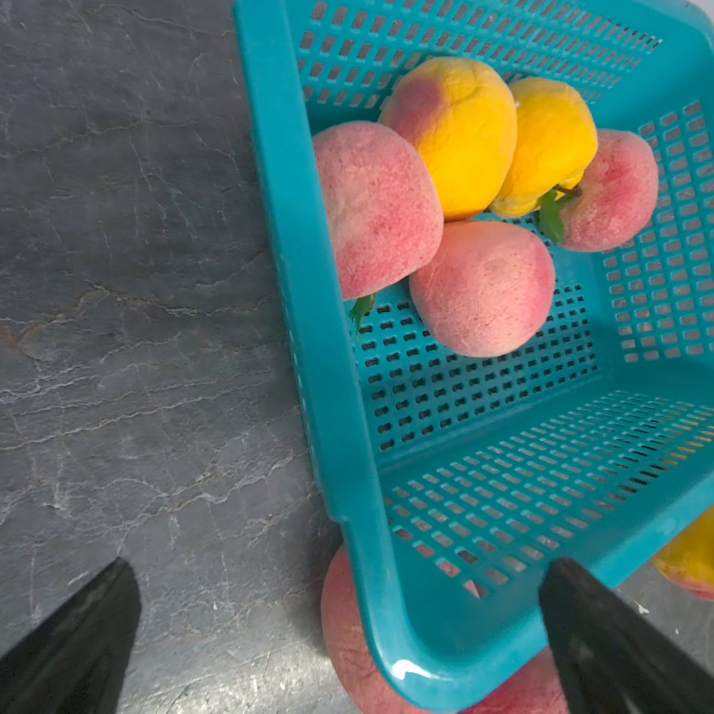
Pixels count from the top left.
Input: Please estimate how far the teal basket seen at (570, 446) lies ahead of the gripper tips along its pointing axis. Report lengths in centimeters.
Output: 13.5 cm
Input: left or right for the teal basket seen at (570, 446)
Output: Right
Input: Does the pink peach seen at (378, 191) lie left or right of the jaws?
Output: Right
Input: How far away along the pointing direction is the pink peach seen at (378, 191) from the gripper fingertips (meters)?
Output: 0.109 m
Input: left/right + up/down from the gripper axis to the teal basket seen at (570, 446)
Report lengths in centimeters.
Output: 13.6 cm to the right, 8.1 cm down
